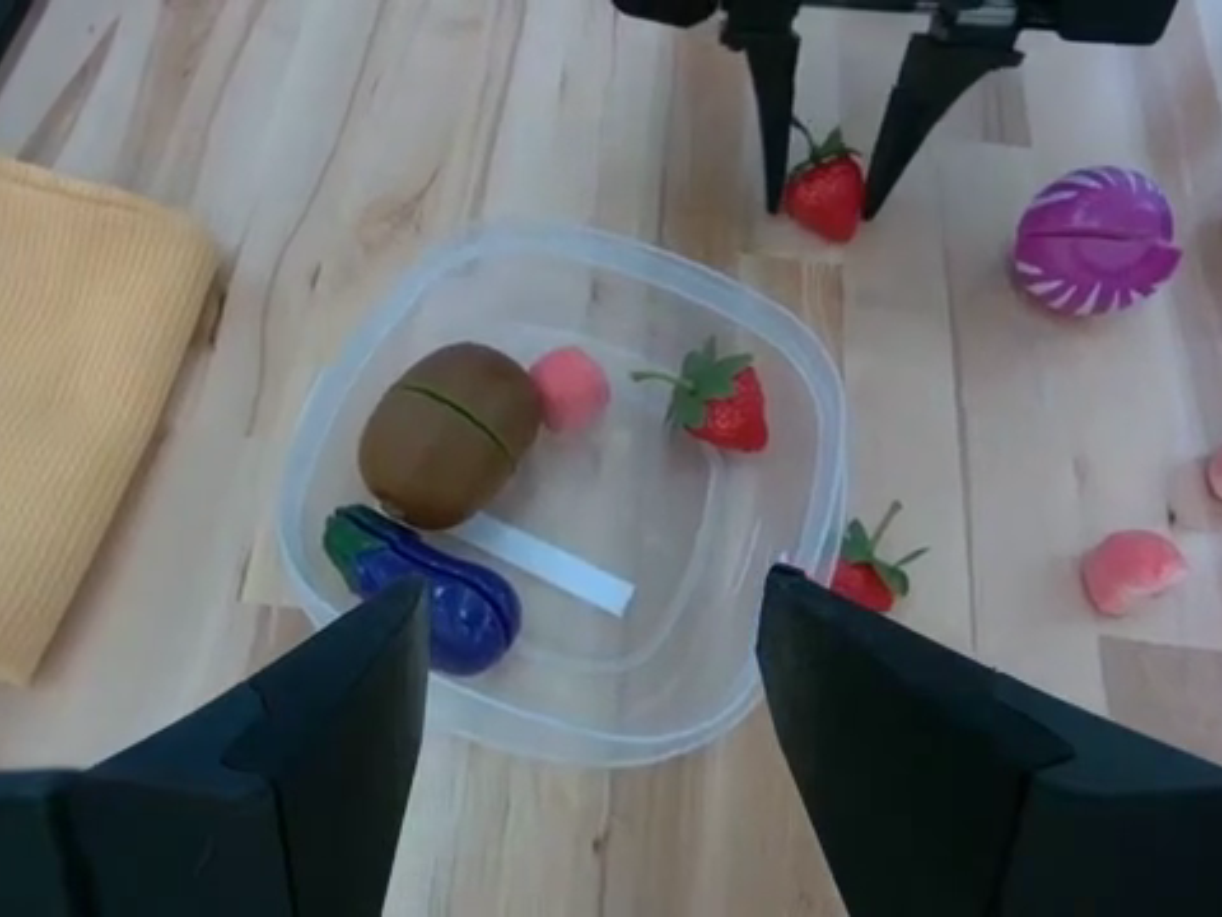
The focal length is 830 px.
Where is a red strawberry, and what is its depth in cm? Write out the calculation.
Pixel: (823, 199)
Edge pixels: (818, 233), (834, 130)
Size in pixels = √((834 − 818)² + (233 − 130)²) = 104 px
True size ≈ 4.3 cm
Depth = focal length × true size ÷ size in pixels = 830 × 4.3 ÷ 104 = 34.3 cm
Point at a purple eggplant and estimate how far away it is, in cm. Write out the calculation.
Pixel: (378, 548)
Edge pixels: (342, 508), (502, 653)
Size in pixels = √((502 − 342)² + (653 − 508)²) = 216 px
True size ≈ 7.3 cm
Depth = focal length × true size ÷ size in pixels = 830 × 7.3 ÷ 216 = 28.1 cm
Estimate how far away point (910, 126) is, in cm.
31.7
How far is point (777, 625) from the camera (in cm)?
9.9
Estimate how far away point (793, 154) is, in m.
0.374
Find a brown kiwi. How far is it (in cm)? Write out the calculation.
Pixel: (449, 431)
Edge pixels: (387, 510), (508, 359)
Size in pixels = √((508 − 387)² + (510 − 359)²) = 193 px
True size ≈ 6.4 cm
Depth = focal length × true size ÷ size in pixels = 830 × 6.4 ÷ 193 = 27.5 cm
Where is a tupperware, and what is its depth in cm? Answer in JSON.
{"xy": [619, 686], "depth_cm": 27.6}
